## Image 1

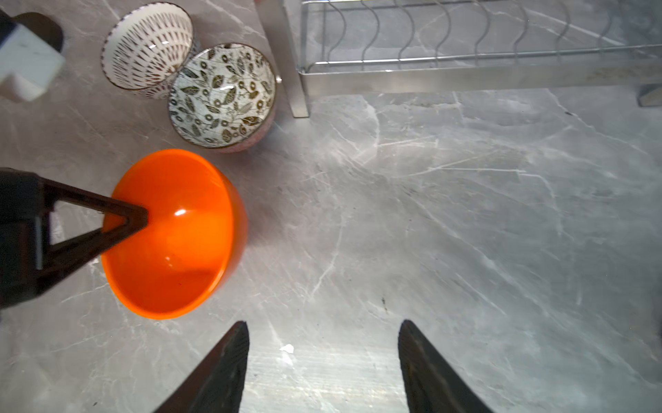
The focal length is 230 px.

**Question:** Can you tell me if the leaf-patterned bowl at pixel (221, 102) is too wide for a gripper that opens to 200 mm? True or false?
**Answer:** False

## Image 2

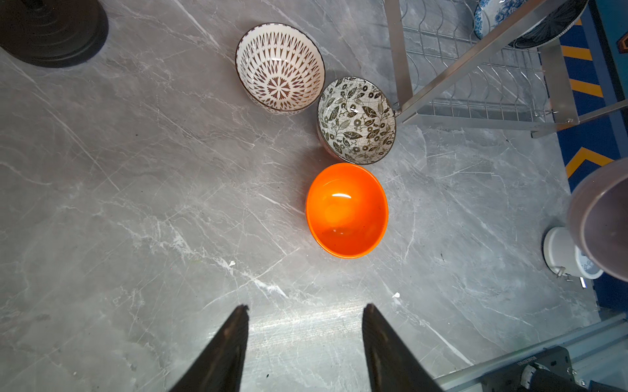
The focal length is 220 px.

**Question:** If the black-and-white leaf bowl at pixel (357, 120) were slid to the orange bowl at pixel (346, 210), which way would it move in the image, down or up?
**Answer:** Down

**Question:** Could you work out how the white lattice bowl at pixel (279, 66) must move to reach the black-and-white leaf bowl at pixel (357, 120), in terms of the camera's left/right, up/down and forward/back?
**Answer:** 119 mm to the right; 65 mm down; 25 mm forward

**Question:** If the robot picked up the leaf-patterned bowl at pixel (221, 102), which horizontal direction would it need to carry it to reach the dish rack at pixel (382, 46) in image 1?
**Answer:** Right

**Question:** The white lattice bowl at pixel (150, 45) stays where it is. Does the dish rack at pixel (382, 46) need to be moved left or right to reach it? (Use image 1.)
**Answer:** Left

